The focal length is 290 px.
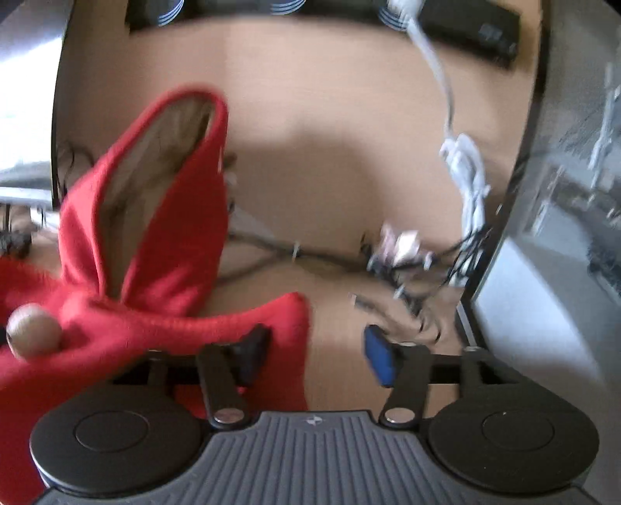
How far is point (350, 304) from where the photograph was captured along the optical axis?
0.312 meters

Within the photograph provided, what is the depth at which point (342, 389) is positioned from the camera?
0.226m

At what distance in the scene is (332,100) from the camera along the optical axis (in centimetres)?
28.5

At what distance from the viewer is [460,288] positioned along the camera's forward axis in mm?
336

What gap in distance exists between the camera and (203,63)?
0.273 m

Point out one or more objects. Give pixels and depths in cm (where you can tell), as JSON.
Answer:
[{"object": "pom-pom", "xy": [33, 330]}, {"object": "garment", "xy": [163, 310]}, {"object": "hood", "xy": [155, 194], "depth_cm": 26.6}]

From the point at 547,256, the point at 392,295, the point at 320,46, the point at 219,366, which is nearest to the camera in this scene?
the point at 219,366

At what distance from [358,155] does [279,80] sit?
12.3cm

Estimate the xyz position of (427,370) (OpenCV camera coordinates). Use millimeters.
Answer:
(36, 32, 79)

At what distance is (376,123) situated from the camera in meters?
0.290

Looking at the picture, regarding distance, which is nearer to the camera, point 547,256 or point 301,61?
point 547,256

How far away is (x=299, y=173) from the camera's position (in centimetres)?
33.0

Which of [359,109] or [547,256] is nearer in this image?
[547,256]

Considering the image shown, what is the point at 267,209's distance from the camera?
356mm

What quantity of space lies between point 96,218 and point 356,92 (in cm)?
28.7

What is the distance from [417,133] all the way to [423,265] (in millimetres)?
153

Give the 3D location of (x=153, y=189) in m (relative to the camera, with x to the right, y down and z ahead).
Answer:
(-0.158, -0.075, 0.265)

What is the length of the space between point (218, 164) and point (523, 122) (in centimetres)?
34.0
